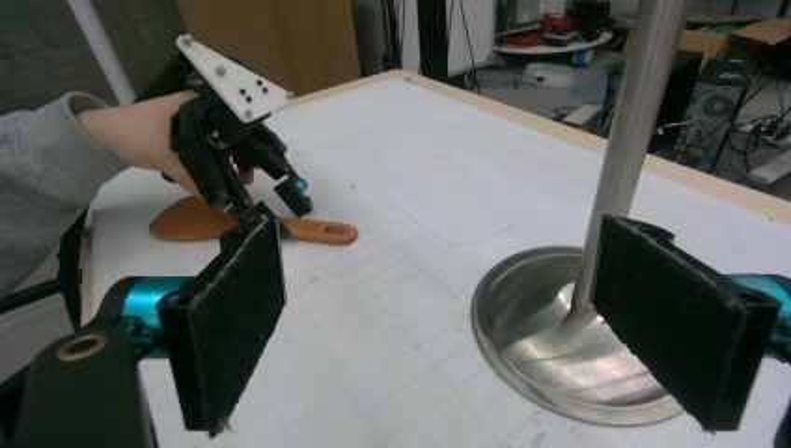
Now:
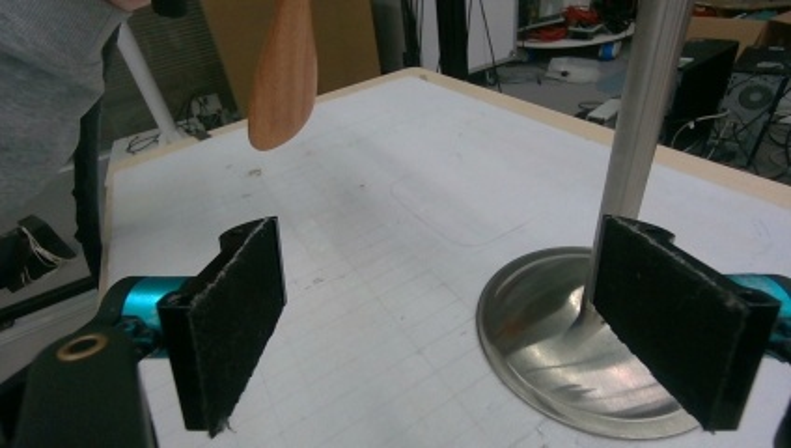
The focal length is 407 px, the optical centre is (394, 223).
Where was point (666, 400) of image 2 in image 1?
[653, 388]
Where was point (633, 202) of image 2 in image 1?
[624, 203]
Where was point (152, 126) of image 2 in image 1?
hidden
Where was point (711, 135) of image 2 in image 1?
[678, 141]
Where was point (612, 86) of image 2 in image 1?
[586, 92]
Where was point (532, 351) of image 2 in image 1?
[526, 345]
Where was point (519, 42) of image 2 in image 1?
[497, 47]
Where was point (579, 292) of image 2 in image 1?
[568, 288]
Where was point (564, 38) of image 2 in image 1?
[540, 44]
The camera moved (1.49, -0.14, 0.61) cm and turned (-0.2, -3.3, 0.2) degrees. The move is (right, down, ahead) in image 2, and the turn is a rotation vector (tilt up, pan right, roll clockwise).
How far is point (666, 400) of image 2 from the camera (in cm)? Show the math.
Match in image 1: (653, 388)
Lens distortion: small
With the camera's turn undone = (653, 388) rotated by (0.2, 3.3, -0.2) degrees = (687, 392)
Shift in x = 687 − 666 = 21 px
Pixels from centre = 687 − 394 = 293 px
Depth = (focal length × move right − pixels from centre × move ahead) / shift = (407 × 1.49 − 293 × 0.61) / 21 = (606.43 − 178.73) / 21 = 427.7 / 21 = 20.4 cm
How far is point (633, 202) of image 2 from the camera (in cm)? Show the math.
Match in image 1: (624, 203)
Lens distortion: small
With the camera's turn undone = (624, 203) rotated by (0.2, 3.3, -0.2) degrees = (656, 200)
Shift in x = 656 − 633 = 23 px
Pixels from centre = 656 − 394 = 262 px
Depth = (focal length × move right − pixels from centre × move ahead) / shift = (407 × 1.49 − 262 × 0.61) / 23 = (606.43 − 159.82) / 23 = 446.61 / 23 = 19.4 cm
